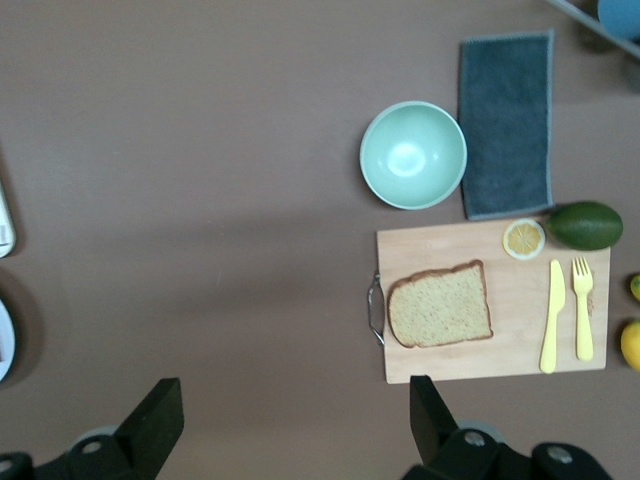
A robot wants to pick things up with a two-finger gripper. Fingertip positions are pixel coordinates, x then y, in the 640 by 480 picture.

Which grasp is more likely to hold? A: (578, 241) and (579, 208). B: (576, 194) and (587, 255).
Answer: B

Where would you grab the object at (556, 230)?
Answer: [[577, 257], [580, 193]]

